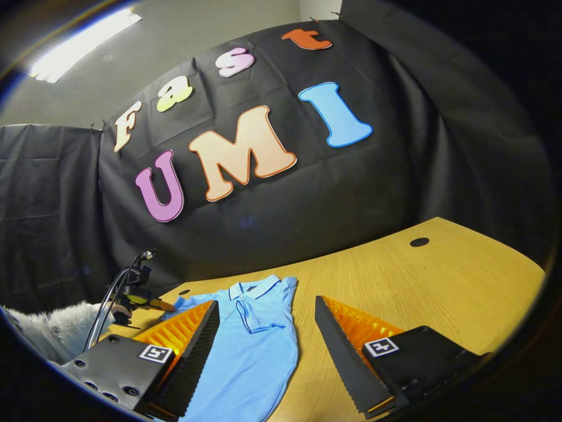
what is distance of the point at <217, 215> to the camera About 28.0 in
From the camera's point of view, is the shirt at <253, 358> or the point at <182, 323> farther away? The shirt at <253, 358>
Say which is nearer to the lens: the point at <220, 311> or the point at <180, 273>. The point at <220, 311>
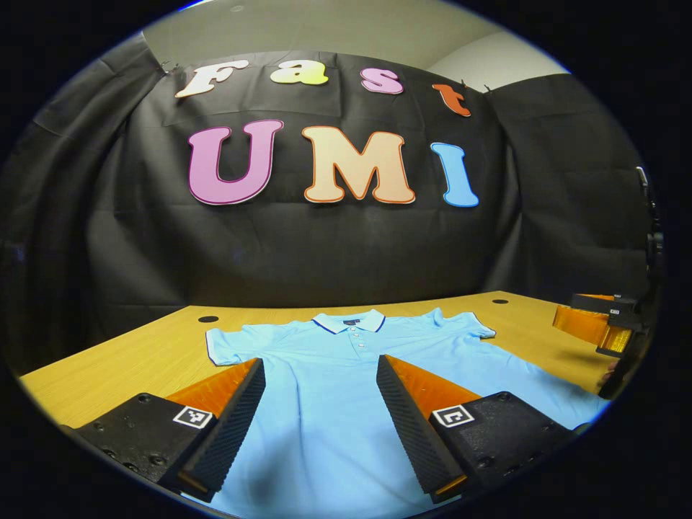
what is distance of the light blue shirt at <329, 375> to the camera About 10.0 in
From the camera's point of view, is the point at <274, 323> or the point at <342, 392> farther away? The point at <274, 323>
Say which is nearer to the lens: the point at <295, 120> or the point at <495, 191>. The point at <295, 120>
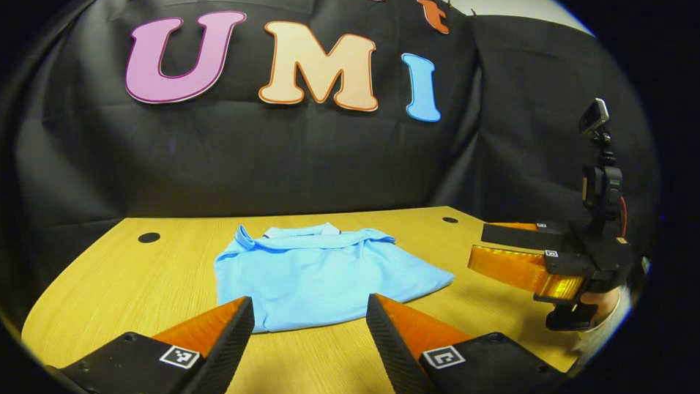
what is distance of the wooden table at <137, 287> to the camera About 8.1 in
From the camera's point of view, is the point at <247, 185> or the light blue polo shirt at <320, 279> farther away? The point at <247, 185>
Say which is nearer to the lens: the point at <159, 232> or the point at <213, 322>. The point at <213, 322>
